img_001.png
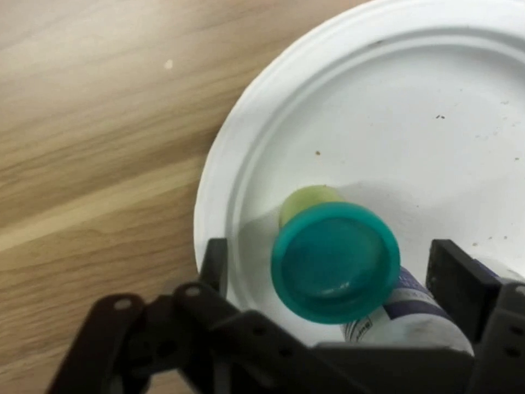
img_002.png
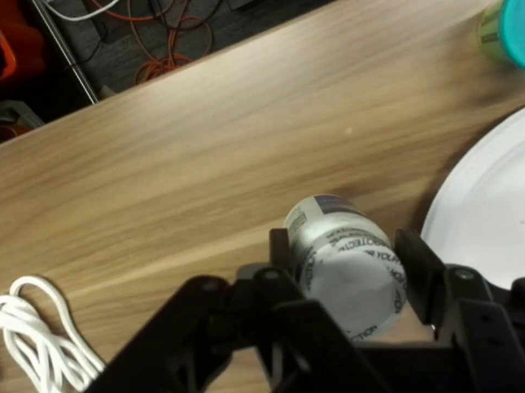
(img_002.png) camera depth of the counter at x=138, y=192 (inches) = 11.4
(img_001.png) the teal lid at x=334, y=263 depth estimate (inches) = 6.3
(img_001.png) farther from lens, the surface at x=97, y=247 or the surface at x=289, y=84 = surface at x=97, y=247
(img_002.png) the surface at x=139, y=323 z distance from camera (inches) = 12.8
